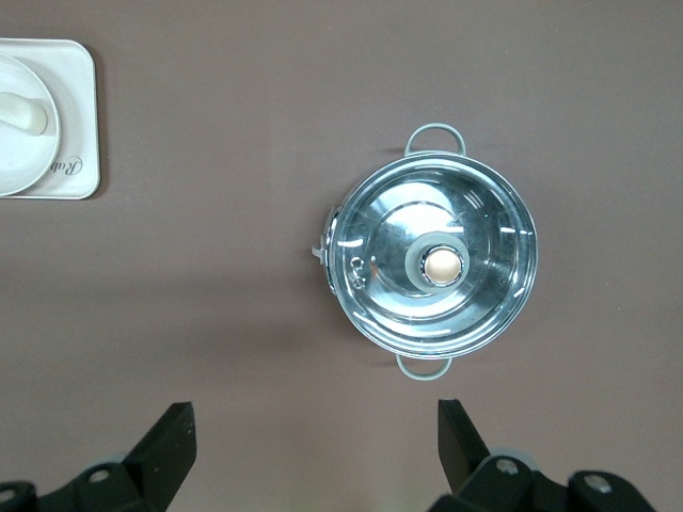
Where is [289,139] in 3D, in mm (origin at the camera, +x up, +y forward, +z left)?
(170, 592, 78)

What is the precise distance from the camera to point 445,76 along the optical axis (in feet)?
1.90

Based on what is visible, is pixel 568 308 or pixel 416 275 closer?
pixel 416 275

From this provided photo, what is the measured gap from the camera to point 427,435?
0.64m

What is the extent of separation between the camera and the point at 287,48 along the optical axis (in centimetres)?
57.7

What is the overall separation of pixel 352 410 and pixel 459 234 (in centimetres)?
31.5

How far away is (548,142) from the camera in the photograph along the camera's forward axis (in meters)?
0.59

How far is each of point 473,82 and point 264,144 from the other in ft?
1.01

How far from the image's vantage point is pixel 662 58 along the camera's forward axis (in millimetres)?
569

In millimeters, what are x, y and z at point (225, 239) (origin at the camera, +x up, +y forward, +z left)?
(27, 611, 175)

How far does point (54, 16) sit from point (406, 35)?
0.49 metres

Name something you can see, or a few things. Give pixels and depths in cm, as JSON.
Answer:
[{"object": "steel pot", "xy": [432, 266], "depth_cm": 42.3}, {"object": "bun", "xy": [24, 113], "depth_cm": 58.0}, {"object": "cream tray", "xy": [80, 129], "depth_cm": 59.0}, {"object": "brown desk", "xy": [213, 298], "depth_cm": 62.2}, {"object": "plate", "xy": [21, 161], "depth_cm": 59.8}]

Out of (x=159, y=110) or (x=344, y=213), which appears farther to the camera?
(x=159, y=110)

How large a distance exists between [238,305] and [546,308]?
46.3 cm

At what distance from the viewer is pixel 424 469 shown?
649mm

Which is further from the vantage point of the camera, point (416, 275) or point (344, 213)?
point (344, 213)

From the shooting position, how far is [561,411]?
63.3cm

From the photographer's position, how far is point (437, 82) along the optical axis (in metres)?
0.58
